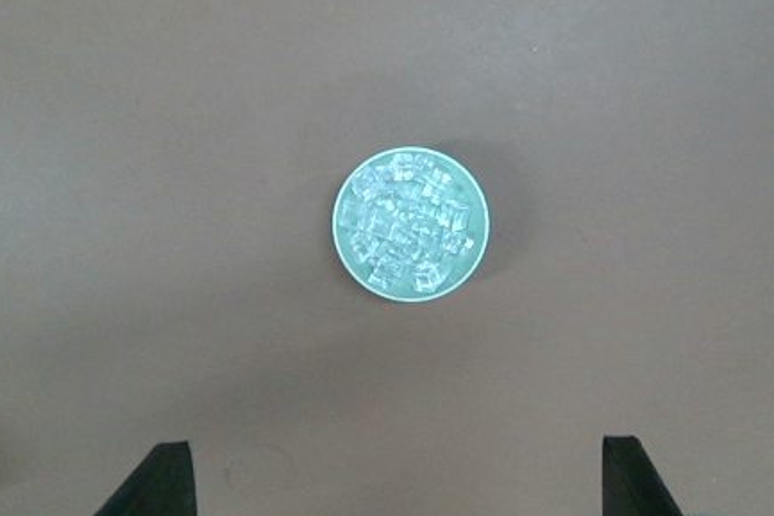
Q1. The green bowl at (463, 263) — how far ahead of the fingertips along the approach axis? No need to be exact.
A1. 17 inches

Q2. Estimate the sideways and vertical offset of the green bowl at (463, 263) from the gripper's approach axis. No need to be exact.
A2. Right: 1 inch and down: 2 inches

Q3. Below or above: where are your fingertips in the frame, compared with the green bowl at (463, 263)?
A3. Below

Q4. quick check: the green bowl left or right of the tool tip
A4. Right

